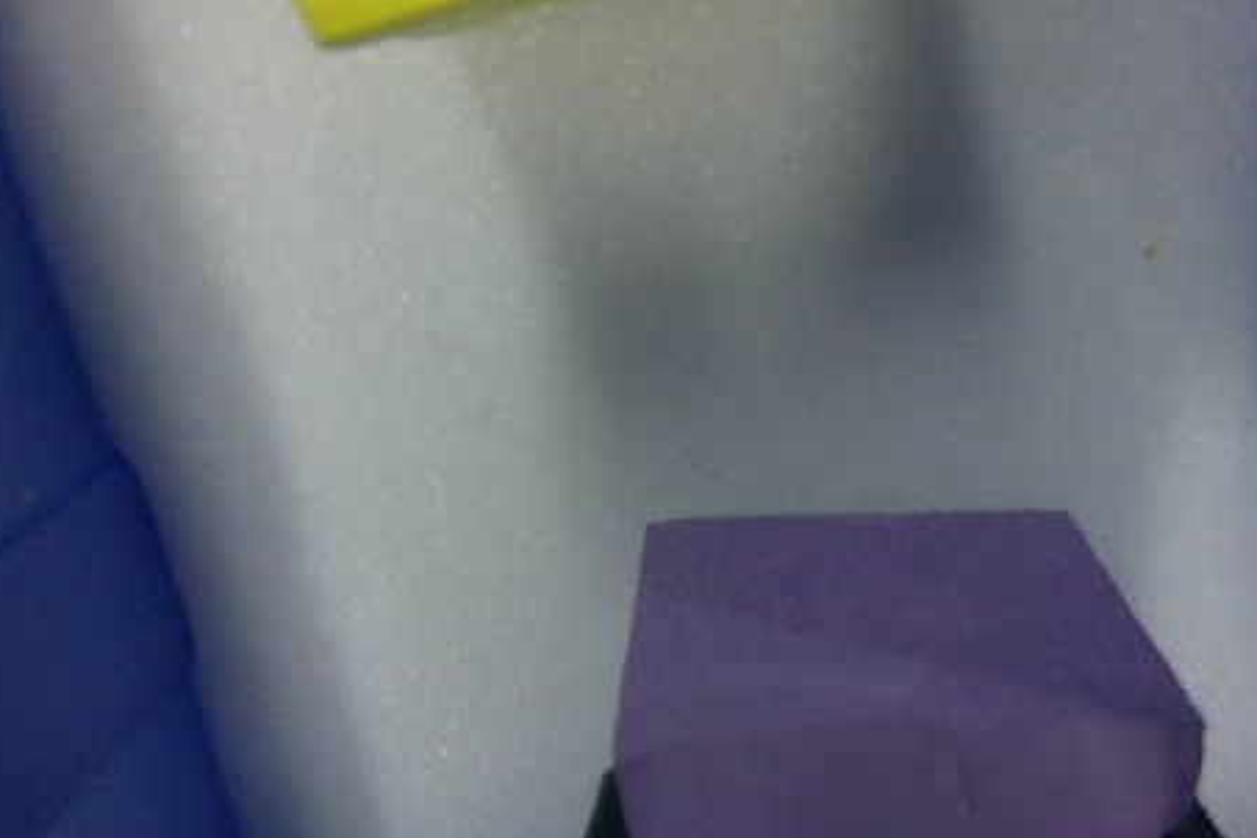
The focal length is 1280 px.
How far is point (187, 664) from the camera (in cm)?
19.1
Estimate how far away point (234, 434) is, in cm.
18.2
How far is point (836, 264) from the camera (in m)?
0.180
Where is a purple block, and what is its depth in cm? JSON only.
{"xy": [905, 761], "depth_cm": 12.9}
